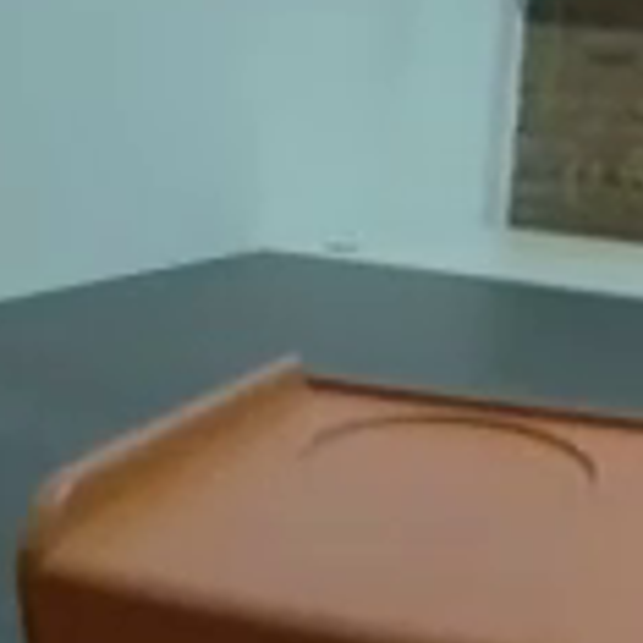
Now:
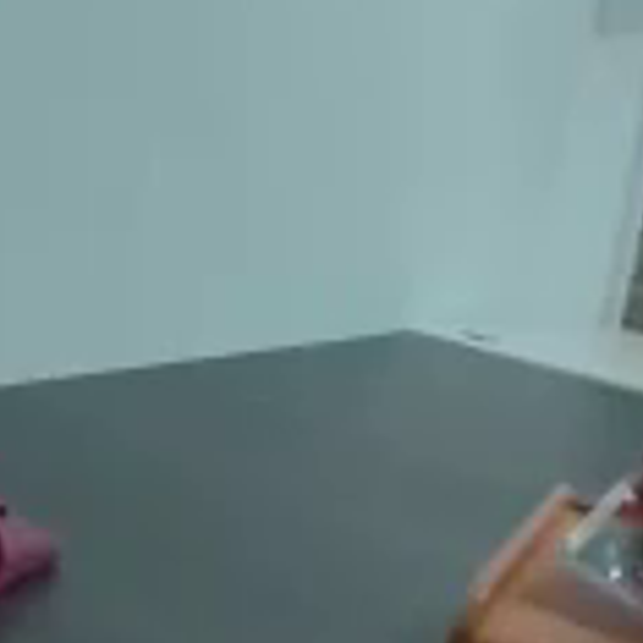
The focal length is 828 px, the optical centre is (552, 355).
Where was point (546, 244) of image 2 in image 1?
[410, 145]
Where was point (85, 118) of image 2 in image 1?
out of view
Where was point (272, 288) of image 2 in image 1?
[82, 217]
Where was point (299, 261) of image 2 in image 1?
[112, 184]
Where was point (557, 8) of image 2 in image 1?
out of view
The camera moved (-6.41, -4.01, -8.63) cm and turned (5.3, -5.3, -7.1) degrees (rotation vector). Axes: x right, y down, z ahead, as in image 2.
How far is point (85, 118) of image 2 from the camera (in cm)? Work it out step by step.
Same point in image 1: out of view, so can't triangulate
Depth ≈ 56.6 cm
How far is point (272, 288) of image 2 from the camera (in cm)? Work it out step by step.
Same point in image 1: (82, 217)
Lens distortion: too large to triangulate
Depth ≈ 87.1 cm
